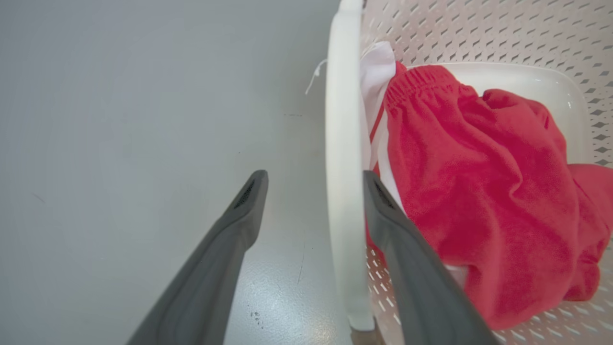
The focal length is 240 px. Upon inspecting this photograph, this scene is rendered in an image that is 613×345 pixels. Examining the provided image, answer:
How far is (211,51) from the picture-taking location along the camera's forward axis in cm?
22.6

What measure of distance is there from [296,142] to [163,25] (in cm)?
17.5

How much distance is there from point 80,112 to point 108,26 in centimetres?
9.1

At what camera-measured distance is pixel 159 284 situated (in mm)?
224

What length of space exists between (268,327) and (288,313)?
0.023 meters

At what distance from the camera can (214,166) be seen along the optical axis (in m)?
0.226

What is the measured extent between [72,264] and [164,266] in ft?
0.322

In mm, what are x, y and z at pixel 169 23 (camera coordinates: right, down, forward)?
(-134, -139, 226)

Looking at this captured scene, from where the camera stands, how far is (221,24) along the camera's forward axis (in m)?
0.226

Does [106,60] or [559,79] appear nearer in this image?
[559,79]

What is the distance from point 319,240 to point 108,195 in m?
0.211

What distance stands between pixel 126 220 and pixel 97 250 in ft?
0.145

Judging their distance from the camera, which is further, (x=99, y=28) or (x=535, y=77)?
(x=99, y=28)

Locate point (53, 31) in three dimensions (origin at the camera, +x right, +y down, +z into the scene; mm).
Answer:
(-261, -138, 225)

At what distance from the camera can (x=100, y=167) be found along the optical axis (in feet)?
0.738

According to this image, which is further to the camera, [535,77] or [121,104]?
[121,104]

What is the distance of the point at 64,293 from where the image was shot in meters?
0.223

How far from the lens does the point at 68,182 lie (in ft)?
0.738

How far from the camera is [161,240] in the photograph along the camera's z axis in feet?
0.737

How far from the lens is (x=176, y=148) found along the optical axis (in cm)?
22.5

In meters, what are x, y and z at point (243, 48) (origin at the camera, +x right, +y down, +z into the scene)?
(-0.060, -0.113, 0.226)
